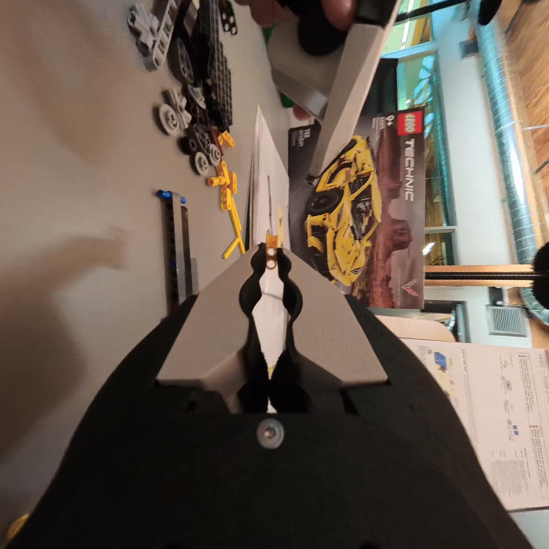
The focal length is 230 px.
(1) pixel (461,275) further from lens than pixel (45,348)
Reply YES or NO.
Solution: YES
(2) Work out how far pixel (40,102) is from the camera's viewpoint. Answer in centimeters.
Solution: 9.7
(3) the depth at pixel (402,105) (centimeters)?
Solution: 452.0
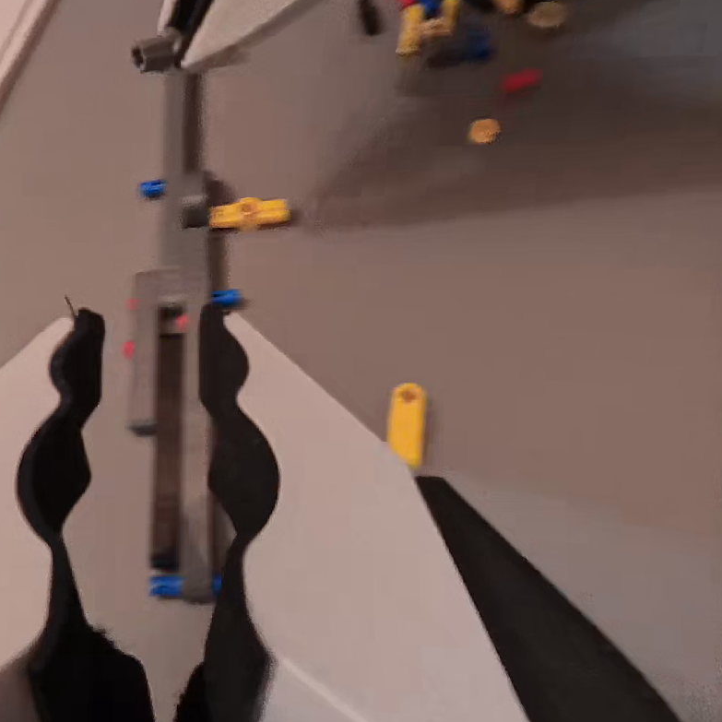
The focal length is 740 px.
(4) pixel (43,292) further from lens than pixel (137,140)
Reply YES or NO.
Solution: NO
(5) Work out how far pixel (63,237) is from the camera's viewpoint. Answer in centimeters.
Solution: 24.0
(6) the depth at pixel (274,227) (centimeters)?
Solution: 24.5
